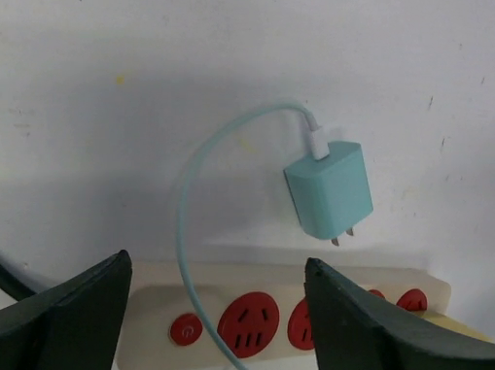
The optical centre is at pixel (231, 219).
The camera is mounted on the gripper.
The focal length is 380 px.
Work out the vector from the gripper's fingertips to the red switch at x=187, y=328, giving x, y, z in cm along the camera axes x right, y down, z forward.
Answer:
(-1.5, 3.4, 2.8)
In cm, what are the coordinates of the plug in a camera-aligned frame (x right, y down, z forward) whose origin is the gripper's fingertip point?
Answer:
(5.8, -3.4, 5.4)
